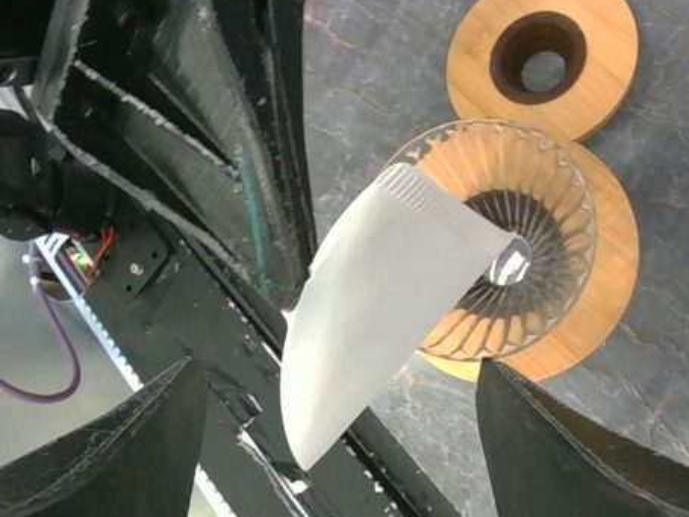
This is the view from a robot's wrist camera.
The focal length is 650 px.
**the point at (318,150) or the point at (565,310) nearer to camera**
The point at (565,310).

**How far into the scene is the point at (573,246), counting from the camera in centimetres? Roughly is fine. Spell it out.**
Twenty-nine centimetres.

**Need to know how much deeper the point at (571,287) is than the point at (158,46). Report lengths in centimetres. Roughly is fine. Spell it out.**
Eleven centimetres.

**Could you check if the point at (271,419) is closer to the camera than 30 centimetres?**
Nope.

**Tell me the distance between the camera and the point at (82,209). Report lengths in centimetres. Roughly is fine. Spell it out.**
Fifty-six centimetres.

